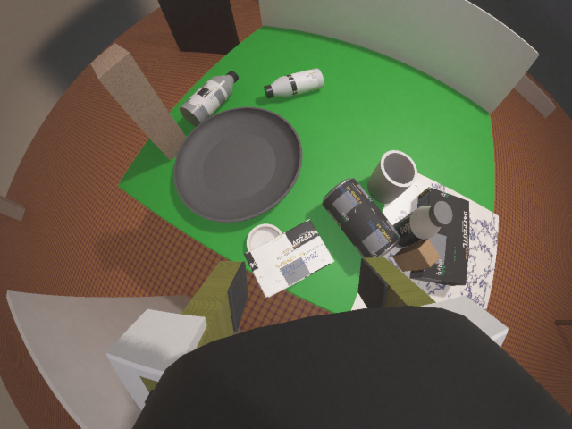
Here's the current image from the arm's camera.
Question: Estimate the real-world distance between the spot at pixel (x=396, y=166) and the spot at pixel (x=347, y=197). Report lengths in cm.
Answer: 12.4

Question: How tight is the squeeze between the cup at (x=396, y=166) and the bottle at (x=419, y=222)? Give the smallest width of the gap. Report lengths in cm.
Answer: 3.7

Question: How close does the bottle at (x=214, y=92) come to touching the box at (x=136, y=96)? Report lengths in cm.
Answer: 2.7

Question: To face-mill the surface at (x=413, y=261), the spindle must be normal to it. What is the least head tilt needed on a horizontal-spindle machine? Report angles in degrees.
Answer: 0

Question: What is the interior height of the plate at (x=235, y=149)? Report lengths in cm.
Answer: 3.0

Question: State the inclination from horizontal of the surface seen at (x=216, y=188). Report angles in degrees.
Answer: 0

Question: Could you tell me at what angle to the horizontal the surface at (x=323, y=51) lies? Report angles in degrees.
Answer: 0

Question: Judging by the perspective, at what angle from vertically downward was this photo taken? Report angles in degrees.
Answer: 17

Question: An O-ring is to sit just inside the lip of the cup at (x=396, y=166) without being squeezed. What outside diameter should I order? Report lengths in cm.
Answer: 5.4

